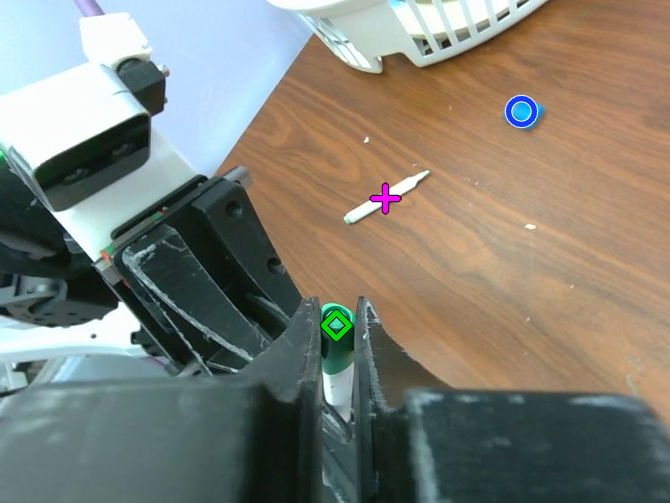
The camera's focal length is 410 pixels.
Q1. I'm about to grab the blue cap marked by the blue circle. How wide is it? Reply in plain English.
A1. About 3.7 cm.

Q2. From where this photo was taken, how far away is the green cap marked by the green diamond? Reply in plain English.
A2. Estimated at 12.9 cm.

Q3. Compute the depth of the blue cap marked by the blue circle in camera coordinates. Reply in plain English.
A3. Estimated at 40.8 cm.

